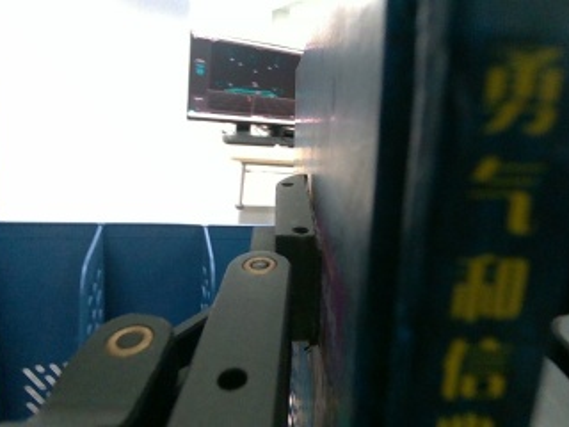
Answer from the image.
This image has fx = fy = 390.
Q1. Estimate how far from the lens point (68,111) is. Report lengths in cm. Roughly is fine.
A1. 140 centimetres.

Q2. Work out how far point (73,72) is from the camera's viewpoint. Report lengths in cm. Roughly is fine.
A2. 137 centimetres.

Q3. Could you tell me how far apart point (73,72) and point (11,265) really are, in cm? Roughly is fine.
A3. 130 centimetres.

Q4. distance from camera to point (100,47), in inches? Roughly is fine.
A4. 55 inches.

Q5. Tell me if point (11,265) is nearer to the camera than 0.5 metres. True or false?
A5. True.

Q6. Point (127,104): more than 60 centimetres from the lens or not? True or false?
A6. True.

